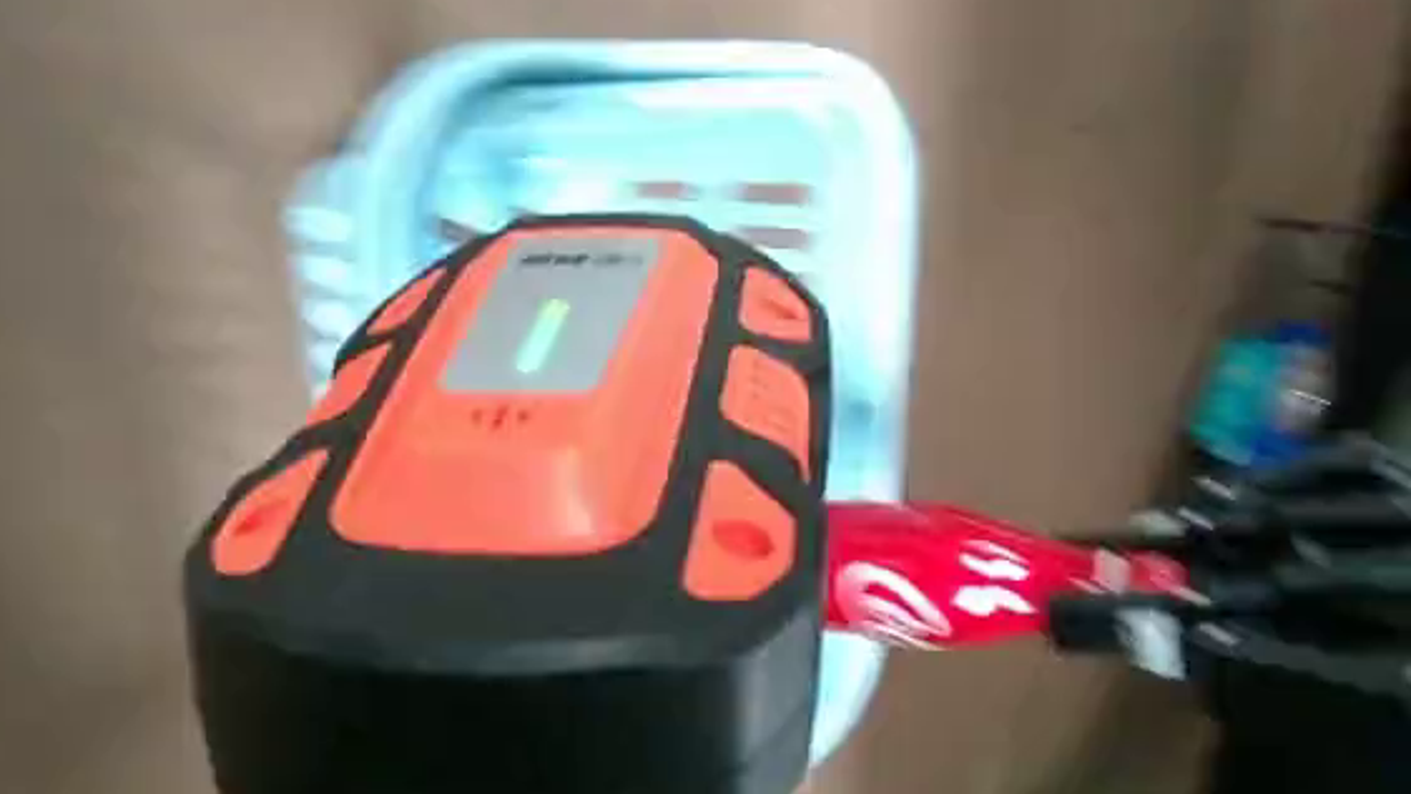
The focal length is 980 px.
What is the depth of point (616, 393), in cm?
10.3
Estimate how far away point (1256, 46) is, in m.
0.798
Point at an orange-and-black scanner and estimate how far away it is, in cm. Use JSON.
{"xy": [503, 614], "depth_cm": 8.0}
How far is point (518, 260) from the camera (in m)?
0.133
